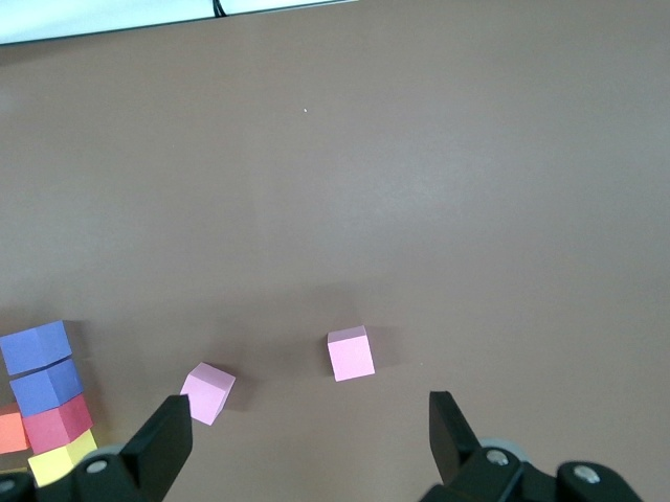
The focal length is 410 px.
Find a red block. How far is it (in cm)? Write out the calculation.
Position in the image: (52, 429)
Opposite edges: (52, 409), (67, 444)
Span in pixels = √((67 - 52)² + (444 - 409)²) = 38 px
Actual span ≈ 5.9 cm
Distance = focal length · actual span / span in pixels = 410 · 5.9 / 38 = 63.7 cm
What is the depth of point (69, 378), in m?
0.655
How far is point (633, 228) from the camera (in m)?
0.647
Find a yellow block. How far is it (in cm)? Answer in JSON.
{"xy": [49, 465], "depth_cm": 61.9}
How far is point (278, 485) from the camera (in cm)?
67.9
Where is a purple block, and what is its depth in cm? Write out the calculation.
Position in the image: (207, 386)
Opposite edges: (185, 384), (224, 402)
Span in pixels = √((224 - 185)² + (402 - 384)²) = 43 px
Actual span ≈ 6.5 cm
Distance = focal length · actual span / span in pixels = 410 · 6.5 / 43 = 62.0 cm
